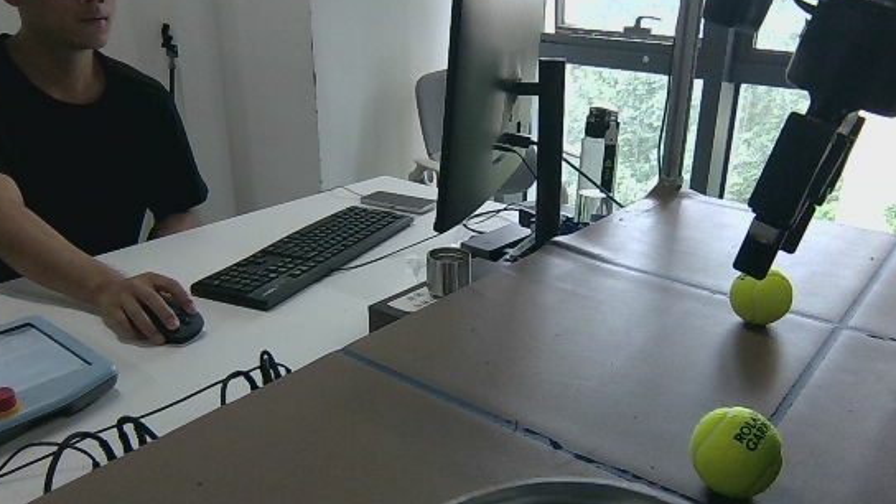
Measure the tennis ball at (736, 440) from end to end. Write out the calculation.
Actual size ~ 6.7 cm
Endpoints: (736, 407), (736, 498)
Size in the image = 498 - 407 = 91 px
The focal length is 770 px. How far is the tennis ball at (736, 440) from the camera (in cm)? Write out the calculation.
Depth = focal length * actual size / size in the image = 770 * 6.7 / 91 = 56.7 cm
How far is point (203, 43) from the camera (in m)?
2.431
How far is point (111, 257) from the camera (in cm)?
126.0
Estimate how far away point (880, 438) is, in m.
0.670
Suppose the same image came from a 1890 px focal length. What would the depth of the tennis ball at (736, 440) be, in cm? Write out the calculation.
Depth = focal length * actual size / size in the image = 1890 * 6.7 / 91 = 139.2 cm
